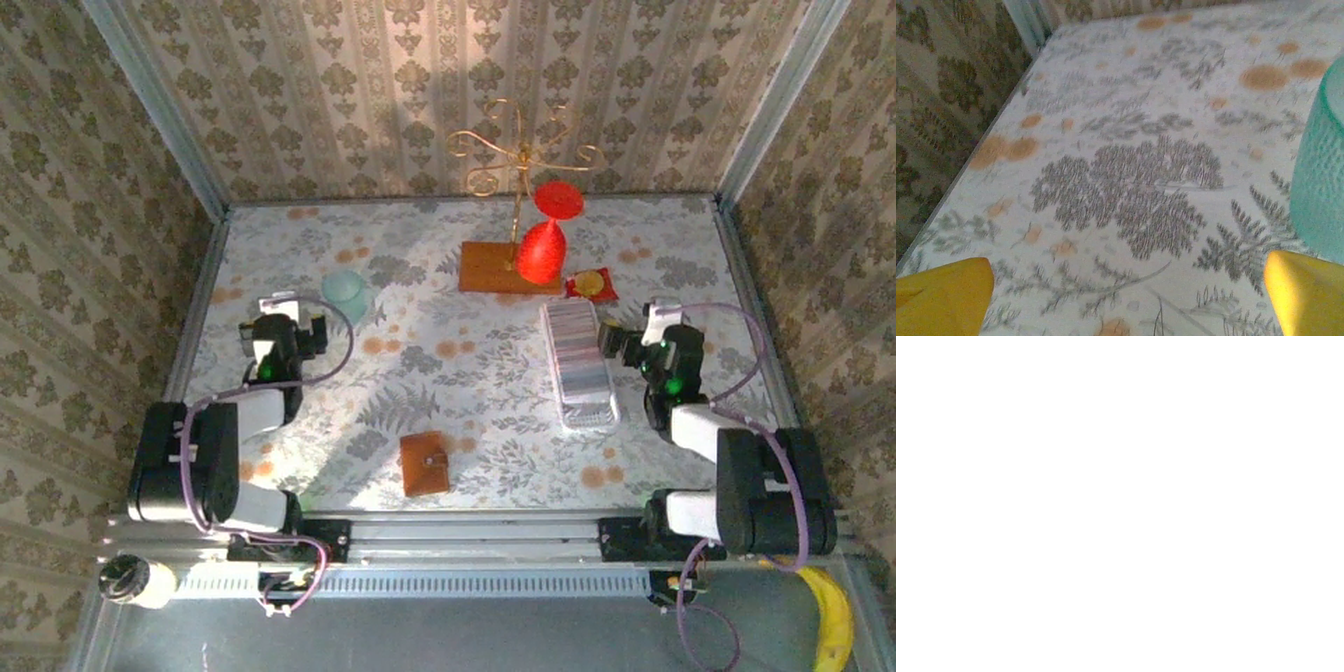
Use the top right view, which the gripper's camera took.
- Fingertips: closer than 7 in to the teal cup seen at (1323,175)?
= Yep.
